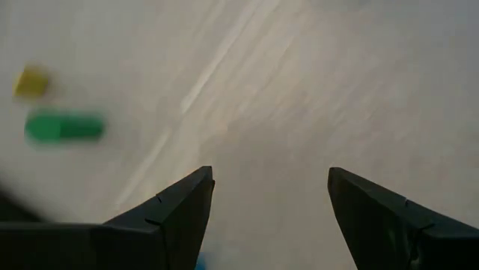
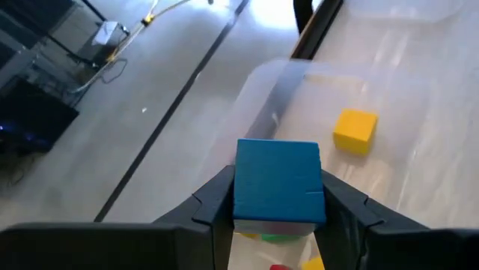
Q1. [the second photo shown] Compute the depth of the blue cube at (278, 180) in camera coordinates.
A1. approximately 8.0cm

